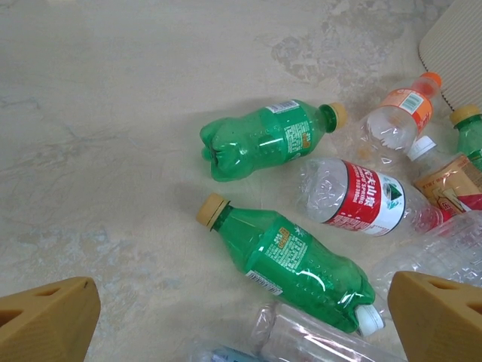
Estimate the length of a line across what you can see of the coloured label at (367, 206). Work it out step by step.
True size: about 5.6 cm
Endpoints: (360, 231), (378, 172)
Size in the image = sqrt((378 - 360)^2 + (231 - 172)^2) = 62 px
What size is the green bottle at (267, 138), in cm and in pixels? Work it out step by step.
True size: about 16.1 cm
Endpoints: (202, 156), (346, 118)
Size in the image = sqrt((346 - 202)^2 + (156 - 118)^2) = 149 px
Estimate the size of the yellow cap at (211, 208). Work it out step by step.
True size: about 2.9 cm
Endpoints: (202, 223), (220, 196)
Size in the image = sqrt((220 - 202)^2 + (223 - 196)^2) = 32 px
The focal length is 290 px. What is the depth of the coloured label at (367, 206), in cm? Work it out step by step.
Depth = focal length * true size / size in the image = 290 * 5.6 / 62 = 26.2 cm
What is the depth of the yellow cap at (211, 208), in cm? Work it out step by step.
Depth = focal length * true size / size in the image = 290 * 2.9 / 32 = 26.3 cm
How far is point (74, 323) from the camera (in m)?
0.08
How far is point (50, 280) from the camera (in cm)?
24.5
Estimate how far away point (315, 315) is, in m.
0.24
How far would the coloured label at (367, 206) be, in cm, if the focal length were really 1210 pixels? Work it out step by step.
Depth = focal length * true size / size in the image = 1210 * 5.6 / 62 = 109.3 cm
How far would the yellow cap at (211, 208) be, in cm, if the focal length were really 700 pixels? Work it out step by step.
Depth = focal length * true size / size in the image = 700 * 2.9 / 32 = 63.4 cm
